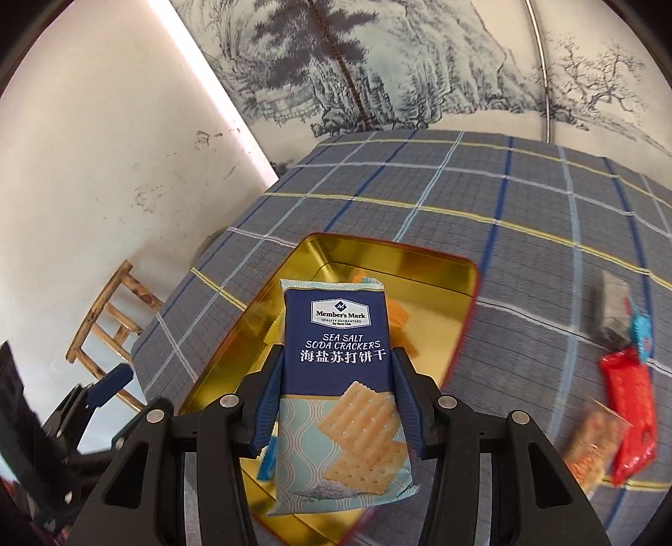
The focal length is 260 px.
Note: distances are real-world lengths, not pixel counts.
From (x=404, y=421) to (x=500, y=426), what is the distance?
3.7cm

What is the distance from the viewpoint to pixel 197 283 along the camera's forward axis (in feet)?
1.293

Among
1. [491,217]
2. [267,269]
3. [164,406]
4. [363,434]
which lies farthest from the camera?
[267,269]

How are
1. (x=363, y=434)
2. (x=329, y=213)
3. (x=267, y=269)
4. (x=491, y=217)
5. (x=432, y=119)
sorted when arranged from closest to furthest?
(x=363, y=434) → (x=491, y=217) → (x=267, y=269) → (x=329, y=213) → (x=432, y=119)

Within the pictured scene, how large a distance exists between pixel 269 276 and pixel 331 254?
0.096m

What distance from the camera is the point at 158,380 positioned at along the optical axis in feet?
0.937

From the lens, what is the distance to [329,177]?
0.450 meters

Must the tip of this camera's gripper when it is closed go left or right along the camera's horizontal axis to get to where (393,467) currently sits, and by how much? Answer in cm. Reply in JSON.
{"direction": "right", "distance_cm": 2.1}

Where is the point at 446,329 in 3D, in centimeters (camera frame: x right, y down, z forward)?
(9.2, 3.7, 20.2)

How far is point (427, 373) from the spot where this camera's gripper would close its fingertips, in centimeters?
9.7

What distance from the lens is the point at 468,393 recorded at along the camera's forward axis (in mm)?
162

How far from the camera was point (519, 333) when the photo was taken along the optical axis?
6.69 inches

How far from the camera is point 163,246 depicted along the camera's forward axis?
80.5cm

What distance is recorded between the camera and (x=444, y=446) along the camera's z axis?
0.201ft

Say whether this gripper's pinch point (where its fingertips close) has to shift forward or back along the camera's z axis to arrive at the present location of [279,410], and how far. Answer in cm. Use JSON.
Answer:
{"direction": "back", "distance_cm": 3.4}

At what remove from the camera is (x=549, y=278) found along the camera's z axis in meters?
0.184

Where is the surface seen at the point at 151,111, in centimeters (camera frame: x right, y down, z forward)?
(-66.3, -62.2, 58.5)

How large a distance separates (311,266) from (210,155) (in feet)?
2.868

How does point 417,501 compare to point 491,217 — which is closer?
point 417,501

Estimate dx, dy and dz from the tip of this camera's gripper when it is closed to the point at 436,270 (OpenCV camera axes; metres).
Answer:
(0.083, -0.049, 0.078)

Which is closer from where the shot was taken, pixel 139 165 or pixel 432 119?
pixel 432 119

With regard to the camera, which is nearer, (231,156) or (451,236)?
(451,236)

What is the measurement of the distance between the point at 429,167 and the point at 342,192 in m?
0.148

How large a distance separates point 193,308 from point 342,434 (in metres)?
0.345

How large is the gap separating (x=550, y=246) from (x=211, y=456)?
310mm

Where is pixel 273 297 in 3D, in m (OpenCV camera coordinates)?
(-0.062, 0.012, 0.249)

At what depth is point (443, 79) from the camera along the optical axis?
41.8 cm
